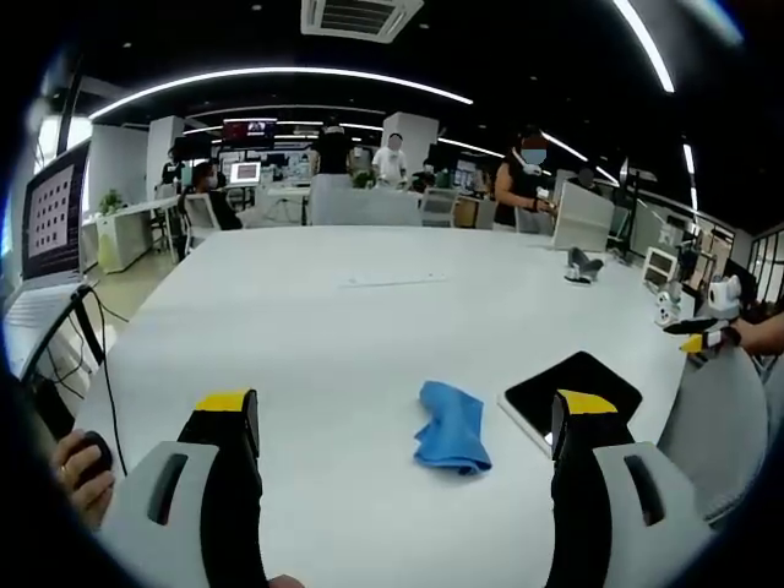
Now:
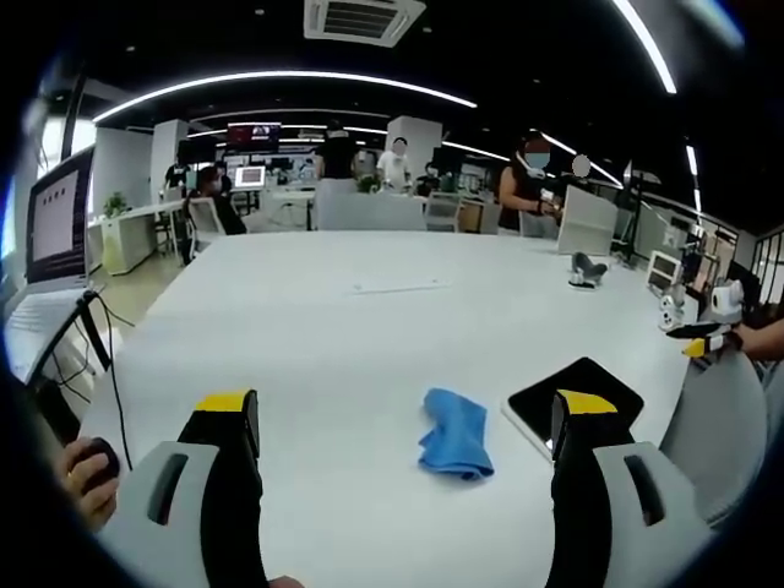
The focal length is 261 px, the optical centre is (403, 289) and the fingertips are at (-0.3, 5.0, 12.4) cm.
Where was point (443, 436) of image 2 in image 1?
[439, 430]
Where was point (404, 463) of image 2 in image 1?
[401, 459]
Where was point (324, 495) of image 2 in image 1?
[319, 492]
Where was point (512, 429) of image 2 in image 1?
[510, 422]
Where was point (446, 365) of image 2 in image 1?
[442, 358]
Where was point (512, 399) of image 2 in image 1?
[509, 393]
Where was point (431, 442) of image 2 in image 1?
[427, 436]
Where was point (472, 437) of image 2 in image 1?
[469, 431]
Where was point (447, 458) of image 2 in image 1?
[444, 452]
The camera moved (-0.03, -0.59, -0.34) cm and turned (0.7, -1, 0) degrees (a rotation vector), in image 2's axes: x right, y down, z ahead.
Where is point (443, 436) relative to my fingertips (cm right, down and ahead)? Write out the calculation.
In image 1: (439, 430)
Lens distortion: too large to triangulate
Depth by eye ≈ 23.6 cm
Right of the camera ≈ 4.2 cm
Down from the camera ≈ 15.3 cm
Offset = (right, down, depth) − fingertips = (4.2, 15.3, 23.6) − (-0.3, 5.0, 12.4) = (4.5, 10.3, 11.2) cm
Would the fingertips close on that exact spot? no
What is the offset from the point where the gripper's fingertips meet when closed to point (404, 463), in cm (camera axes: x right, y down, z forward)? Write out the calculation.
In image 1: (401, 459)
Lens distortion: too large to triangulate
Depth by eye ≈ 21.9 cm
Right of the camera ≈ 0.2 cm
Down from the camera ≈ 17.6 cm
Offset = (right, down, depth) − fingertips = (0.2, 17.6, 21.9) − (-0.3, 5.0, 12.4) = (0.5, 12.6, 9.5) cm
Would the fingertips close on that exact spot? no
